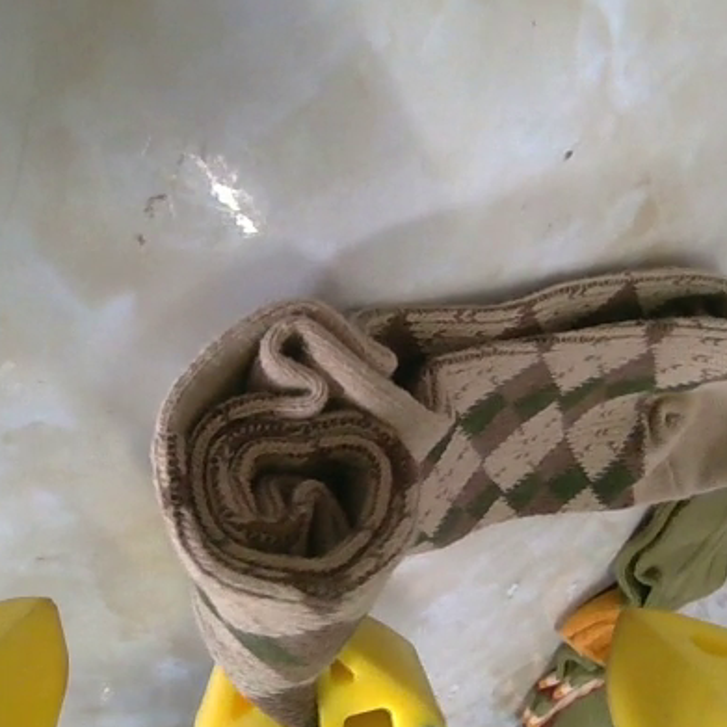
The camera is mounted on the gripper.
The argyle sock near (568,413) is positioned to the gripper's right.
